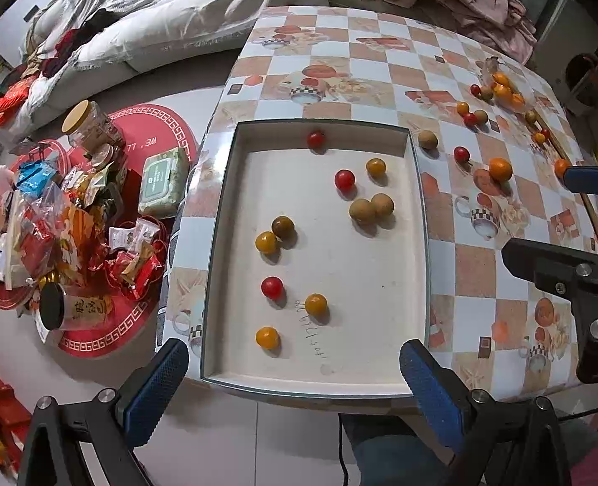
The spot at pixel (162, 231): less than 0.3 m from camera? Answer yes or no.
No
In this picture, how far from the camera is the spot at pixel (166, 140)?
It's 0.577 m away.
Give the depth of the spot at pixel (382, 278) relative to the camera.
0.254 m or so.
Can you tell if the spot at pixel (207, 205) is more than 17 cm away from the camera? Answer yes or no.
Yes
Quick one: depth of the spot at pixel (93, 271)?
About 0.440 m from the camera.
